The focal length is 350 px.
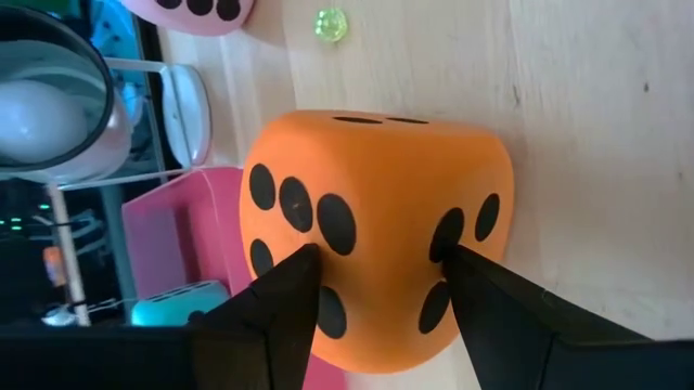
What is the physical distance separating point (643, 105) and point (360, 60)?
0.103m

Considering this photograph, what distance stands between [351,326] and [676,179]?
0.098m

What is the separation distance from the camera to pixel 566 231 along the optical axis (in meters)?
0.114

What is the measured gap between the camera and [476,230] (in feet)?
0.364

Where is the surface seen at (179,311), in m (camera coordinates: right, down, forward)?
(-0.132, 0.087, 0.270)

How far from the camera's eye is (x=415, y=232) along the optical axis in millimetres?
93

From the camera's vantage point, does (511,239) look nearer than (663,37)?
No

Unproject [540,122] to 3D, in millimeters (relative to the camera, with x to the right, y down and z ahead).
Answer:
(62, -25, 113)

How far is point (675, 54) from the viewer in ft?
0.295

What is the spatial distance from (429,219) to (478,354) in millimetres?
36

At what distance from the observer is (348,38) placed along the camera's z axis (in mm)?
158

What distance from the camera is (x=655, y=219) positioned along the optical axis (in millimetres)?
99

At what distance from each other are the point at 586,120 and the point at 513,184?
2.9cm

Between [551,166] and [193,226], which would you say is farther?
[193,226]

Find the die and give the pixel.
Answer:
[374,232]

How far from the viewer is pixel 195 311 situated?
0.900ft

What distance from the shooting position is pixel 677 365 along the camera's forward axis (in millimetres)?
39

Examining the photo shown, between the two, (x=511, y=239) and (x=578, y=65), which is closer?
(x=578, y=65)
